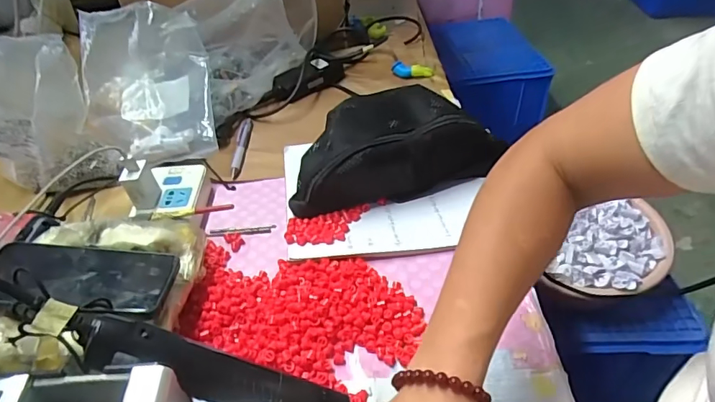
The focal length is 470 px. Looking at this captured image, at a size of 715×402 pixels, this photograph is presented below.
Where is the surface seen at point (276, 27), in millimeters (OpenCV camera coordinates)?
(-140, -300, 816)

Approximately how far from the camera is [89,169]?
672mm

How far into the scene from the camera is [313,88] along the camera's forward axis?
2.810ft

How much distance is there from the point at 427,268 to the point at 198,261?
247mm

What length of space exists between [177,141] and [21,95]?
0.680ft

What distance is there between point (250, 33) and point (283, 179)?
296mm

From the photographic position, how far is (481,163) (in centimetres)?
60.5

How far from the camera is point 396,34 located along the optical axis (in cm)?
99.3

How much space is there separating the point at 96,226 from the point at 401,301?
32.1cm

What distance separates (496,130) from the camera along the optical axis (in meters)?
1.83

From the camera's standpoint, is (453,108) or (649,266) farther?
(649,266)

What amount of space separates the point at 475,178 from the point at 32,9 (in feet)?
4.05

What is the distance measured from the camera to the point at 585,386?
856mm

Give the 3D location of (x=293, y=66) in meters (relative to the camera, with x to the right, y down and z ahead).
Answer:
(-0.120, -0.253, 0.889)

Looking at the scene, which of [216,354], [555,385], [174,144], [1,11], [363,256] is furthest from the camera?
[1,11]

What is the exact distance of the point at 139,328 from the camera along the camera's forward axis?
331 millimetres

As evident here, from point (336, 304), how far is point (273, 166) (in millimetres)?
289

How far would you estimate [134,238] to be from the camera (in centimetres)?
47.5

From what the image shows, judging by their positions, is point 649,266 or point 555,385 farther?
point 649,266

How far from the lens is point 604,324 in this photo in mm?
912

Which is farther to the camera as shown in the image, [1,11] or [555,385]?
[1,11]

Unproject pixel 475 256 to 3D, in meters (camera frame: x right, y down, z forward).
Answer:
(0.082, 0.039, 0.330)

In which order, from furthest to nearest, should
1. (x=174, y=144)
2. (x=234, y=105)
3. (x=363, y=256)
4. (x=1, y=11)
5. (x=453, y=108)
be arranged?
(x=1, y=11) → (x=234, y=105) → (x=174, y=144) → (x=453, y=108) → (x=363, y=256)
